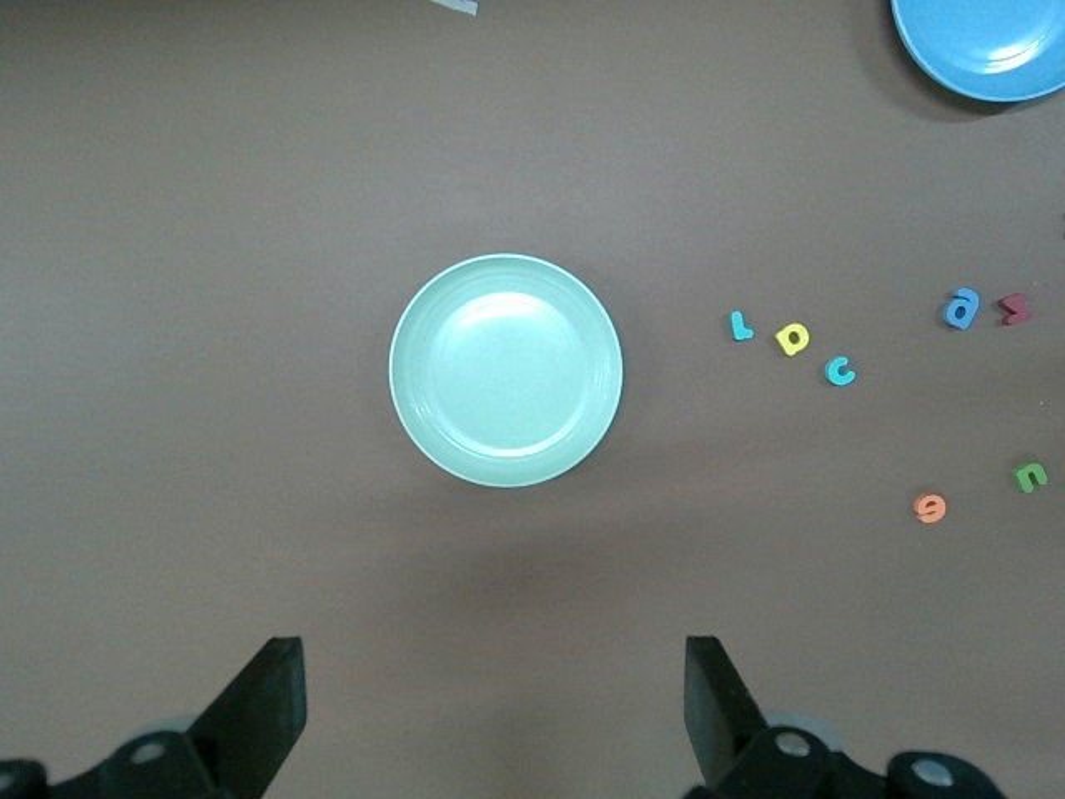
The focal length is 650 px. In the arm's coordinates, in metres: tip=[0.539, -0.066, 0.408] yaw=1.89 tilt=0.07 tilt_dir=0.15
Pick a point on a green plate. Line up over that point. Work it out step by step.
Green plate: at (505, 362)
Spot straight below the gripper: (531, 407)
Offset right in the picture: about -0.023 m
Offset up in the picture: about 0.040 m
Picture right, in the arm's axes = (cos(yaw), sin(yaw)) = (cos(1.89), sin(1.89)) = (-0.314, 0.949)
Picture up, in the arm's axes = (-sin(yaw), cos(yaw)) = (-0.949, -0.314)
Move = offset right * picture right + offset up * picture up = -0.023 * (-0.314, 0.949) + 0.040 * (-0.949, -0.314) = (-0.031, -0.034) m
Target = tip + move = (0.539, -0.066) + (-0.031, -0.034) = (0.508, -0.100) m
Distance to move = sqrt((-0.031)^2 + (-0.034)^2) = 0.046 m
Lined up before moving (within 0.02 m)? 0.046 >= 0.02, so no
